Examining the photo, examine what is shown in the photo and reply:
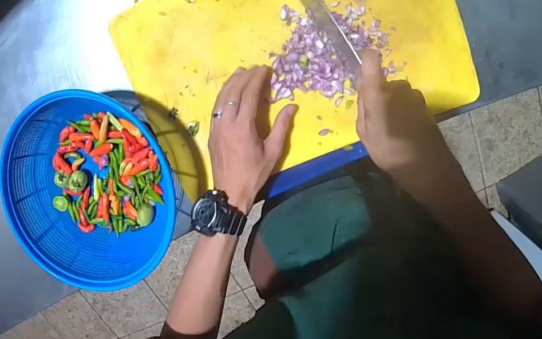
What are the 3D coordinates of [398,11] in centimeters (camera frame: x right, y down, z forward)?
(15.8, -21.5, 40.9)

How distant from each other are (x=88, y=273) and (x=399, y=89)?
466 millimetres

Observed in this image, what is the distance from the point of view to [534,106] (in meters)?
1.21

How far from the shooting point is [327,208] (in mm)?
427

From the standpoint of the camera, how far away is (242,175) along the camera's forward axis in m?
0.41

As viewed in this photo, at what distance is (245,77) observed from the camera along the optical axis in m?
0.41

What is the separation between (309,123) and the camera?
0.46m

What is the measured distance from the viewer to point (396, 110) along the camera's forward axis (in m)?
0.30

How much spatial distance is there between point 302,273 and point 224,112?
208 mm

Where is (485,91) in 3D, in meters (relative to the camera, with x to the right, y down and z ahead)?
(0.316, -0.132, 0.453)

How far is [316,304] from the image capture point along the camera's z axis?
264mm

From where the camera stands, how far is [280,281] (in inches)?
15.73

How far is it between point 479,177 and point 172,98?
1.34 metres

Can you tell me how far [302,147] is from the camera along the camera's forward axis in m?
0.47

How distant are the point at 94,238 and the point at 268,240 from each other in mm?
279

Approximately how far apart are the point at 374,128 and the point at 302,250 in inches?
6.78

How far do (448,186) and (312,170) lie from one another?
0.23 metres

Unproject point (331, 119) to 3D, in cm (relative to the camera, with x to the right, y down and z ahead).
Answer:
(7.8, -6.6, 45.6)
